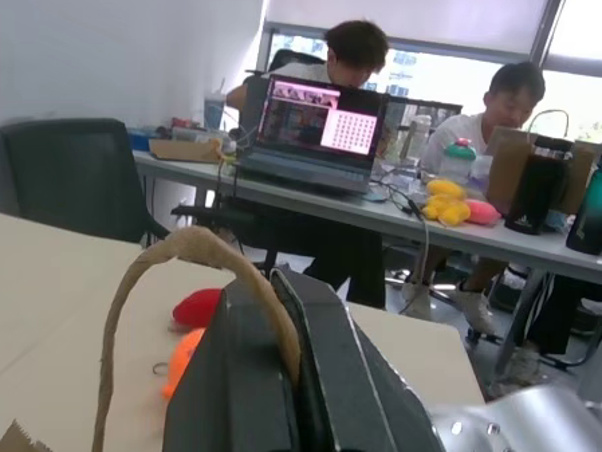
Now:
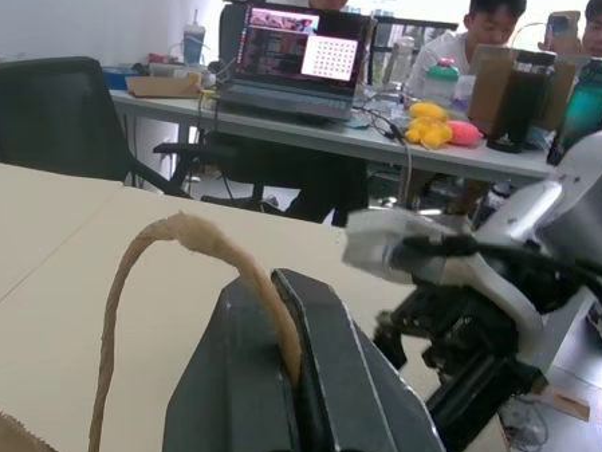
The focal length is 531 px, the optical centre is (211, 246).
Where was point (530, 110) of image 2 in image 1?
[548, 194]
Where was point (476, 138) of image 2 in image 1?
[494, 218]
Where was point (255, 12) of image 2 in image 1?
[278, 85]
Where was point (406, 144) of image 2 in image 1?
[424, 220]
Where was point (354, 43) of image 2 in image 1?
[373, 119]
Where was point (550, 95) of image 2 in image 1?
[568, 180]
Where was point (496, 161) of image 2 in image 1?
[514, 242]
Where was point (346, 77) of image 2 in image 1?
[365, 151]
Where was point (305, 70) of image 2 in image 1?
[324, 142]
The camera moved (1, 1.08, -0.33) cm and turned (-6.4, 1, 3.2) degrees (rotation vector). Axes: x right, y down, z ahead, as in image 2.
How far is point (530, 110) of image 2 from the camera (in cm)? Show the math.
Match in image 1: (548, 194)
Lens distortion: small
Without the rotation = (548, 194) rotated by (6.4, -1, -3.2) degrees = (536, 115)
Disparity in x = 536 - 530 = 6 px, too small to triangulate
Depth ≈ 109.8 cm
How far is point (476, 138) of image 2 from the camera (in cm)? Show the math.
Match in image 1: (494, 218)
Lens distortion: small
Without the rotation = (494, 218) rotated by (6.4, -1, -3.2) degrees = (482, 143)
Disparity in x = 482 - 476 = 6 px, too small to triangulate
Depth ≈ 111.0 cm
